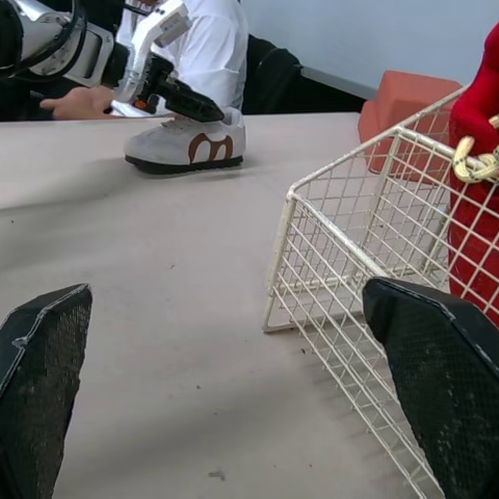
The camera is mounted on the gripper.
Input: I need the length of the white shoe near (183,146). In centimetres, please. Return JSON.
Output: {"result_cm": 14.4}
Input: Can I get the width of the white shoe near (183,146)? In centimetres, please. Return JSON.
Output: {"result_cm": 6.0}
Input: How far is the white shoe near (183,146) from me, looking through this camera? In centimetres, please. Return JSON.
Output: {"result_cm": 46.3}
